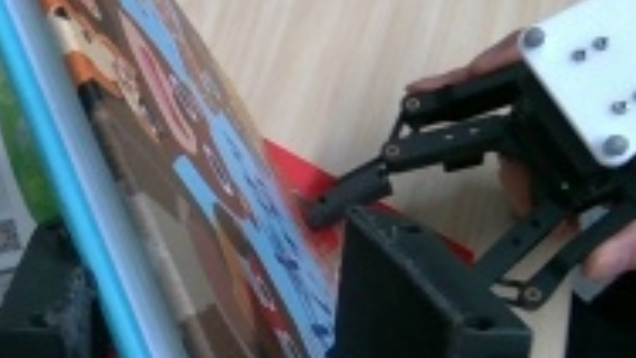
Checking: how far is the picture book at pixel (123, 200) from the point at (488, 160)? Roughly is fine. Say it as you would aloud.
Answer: thirty-six centimetres
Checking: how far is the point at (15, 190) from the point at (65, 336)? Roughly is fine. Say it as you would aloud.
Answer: twenty-three centimetres
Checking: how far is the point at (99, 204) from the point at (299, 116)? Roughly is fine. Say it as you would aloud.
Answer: thirty-one centimetres
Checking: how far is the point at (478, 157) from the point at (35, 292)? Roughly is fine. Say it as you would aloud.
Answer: twenty-nine centimetres
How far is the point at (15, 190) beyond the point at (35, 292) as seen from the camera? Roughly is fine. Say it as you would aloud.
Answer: twenty centimetres
